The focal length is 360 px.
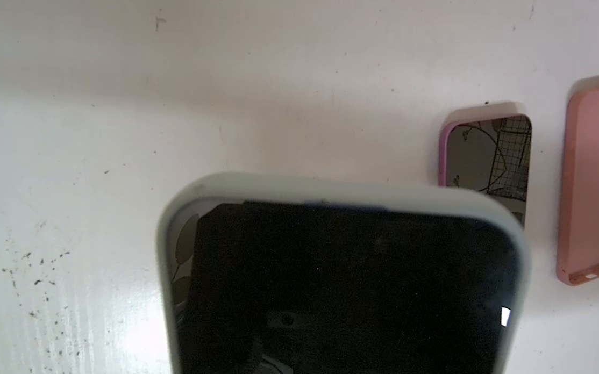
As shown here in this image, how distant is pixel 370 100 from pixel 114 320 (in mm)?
187

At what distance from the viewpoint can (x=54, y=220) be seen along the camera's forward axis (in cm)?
18.8

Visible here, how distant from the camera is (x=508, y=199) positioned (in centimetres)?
25.2

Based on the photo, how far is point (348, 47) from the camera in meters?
0.211

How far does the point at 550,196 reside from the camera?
0.271 m

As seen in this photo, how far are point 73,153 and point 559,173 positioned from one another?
32.5 cm

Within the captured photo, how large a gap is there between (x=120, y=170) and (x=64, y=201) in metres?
0.029

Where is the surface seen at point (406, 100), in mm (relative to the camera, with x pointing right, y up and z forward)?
(68, 51, 225)

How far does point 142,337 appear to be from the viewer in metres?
0.208

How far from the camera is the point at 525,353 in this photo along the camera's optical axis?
294mm

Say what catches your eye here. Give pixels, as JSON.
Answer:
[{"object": "pale phone case", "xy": [318, 187]}]

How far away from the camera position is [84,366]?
0.665 ft

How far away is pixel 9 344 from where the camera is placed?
192 mm

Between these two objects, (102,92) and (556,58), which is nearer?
(102,92)

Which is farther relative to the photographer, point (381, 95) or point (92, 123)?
point (381, 95)

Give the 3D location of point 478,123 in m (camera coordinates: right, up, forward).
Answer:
(0.120, 0.039, 0.234)

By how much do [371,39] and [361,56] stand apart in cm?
1.1

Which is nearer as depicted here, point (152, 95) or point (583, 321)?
point (152, 95)
